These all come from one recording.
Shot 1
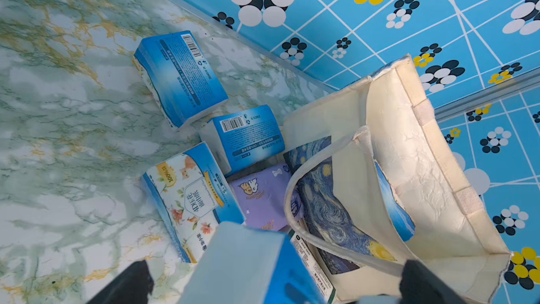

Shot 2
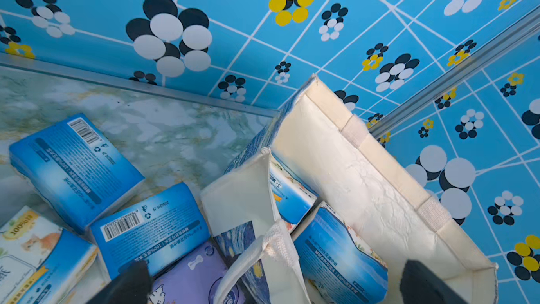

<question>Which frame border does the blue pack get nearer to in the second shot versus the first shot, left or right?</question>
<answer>left</answer>
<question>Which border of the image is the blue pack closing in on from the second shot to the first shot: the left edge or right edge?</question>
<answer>right edge</answer>
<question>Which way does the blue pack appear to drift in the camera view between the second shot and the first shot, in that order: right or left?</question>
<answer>right</answer>
